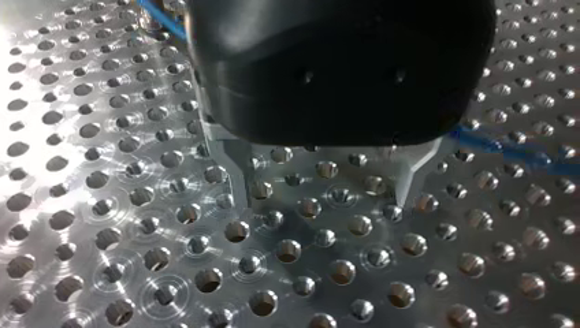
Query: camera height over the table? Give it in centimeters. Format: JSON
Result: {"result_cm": 13.3}
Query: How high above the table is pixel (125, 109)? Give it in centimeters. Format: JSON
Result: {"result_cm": 0.0}
